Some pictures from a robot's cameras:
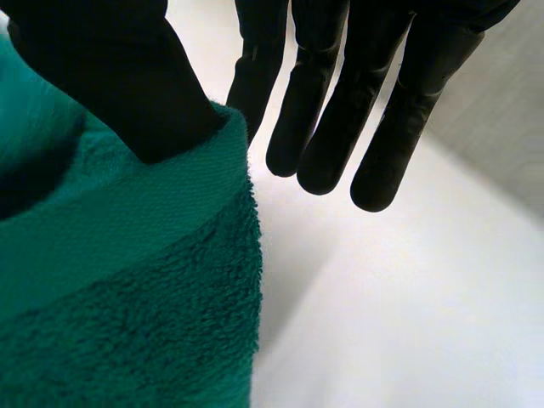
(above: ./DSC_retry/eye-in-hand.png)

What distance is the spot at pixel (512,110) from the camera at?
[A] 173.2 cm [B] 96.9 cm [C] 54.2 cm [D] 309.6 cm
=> [C]
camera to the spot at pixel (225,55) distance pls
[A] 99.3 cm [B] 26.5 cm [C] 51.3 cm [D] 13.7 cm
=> [C]
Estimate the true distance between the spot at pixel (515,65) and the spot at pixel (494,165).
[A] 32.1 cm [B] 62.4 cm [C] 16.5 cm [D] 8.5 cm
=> [C]
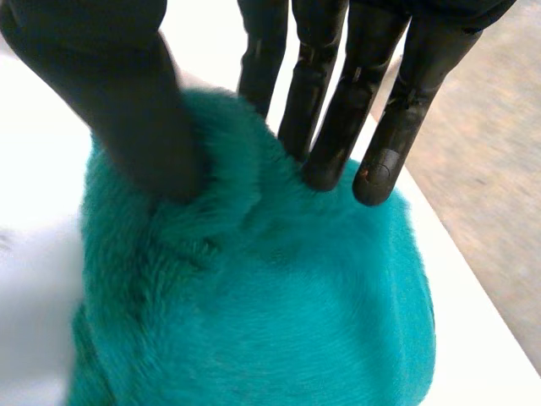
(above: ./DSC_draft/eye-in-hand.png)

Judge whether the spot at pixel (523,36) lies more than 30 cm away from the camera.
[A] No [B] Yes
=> [B]
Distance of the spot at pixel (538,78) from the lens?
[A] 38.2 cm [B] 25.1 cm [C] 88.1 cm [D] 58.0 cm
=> [D]
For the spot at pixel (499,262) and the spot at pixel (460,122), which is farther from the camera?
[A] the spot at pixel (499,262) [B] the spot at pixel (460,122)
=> [B]
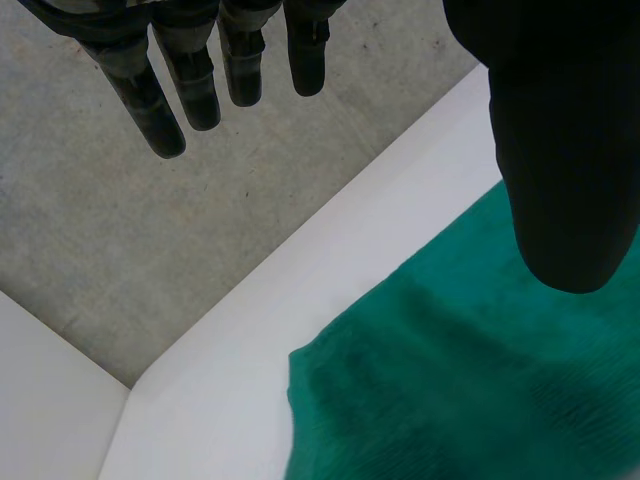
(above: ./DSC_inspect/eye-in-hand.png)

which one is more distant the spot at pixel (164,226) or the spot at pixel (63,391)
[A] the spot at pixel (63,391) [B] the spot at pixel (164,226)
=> [B]
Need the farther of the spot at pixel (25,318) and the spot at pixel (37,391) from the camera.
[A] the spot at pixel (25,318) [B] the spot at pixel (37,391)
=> [A]
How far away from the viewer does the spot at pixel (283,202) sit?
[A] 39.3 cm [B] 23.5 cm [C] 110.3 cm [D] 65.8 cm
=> [D]
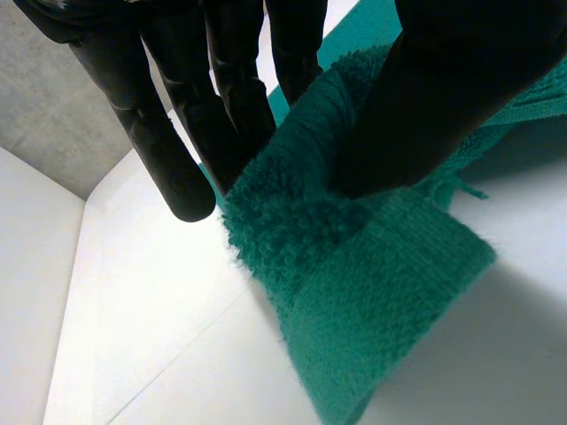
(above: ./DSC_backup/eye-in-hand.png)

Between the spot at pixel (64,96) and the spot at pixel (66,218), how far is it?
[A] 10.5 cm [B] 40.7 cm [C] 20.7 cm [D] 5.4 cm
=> [C]
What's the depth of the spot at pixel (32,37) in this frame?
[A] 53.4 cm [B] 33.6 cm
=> [A]
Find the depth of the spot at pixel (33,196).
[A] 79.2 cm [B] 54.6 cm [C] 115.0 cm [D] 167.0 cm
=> [B]
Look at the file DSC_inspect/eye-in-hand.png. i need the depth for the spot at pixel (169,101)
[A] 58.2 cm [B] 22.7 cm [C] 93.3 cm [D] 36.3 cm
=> [A]
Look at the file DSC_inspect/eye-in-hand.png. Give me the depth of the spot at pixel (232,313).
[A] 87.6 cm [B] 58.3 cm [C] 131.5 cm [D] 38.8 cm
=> [B]
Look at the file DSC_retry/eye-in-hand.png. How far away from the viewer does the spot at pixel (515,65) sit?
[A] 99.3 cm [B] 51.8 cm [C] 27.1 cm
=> [B]
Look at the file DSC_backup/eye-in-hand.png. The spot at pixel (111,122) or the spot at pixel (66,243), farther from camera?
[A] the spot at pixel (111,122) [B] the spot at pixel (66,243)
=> [A]
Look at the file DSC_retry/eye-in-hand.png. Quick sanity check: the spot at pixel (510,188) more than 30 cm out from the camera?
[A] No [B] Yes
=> [B]
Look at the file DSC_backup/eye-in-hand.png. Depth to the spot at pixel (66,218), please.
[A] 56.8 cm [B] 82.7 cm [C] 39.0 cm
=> [A]
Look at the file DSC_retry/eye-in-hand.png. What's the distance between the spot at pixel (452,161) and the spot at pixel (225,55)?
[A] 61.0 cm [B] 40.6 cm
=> [B]
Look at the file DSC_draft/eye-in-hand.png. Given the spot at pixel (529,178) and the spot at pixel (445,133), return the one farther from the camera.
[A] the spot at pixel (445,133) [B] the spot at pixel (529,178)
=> [A]
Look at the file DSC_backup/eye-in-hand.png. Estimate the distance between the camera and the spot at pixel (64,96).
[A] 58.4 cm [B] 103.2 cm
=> [A]
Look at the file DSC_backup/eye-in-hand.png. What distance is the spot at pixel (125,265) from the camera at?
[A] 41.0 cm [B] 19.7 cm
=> [A]
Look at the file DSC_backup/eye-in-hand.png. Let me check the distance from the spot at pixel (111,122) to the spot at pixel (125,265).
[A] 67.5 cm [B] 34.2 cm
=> [B]
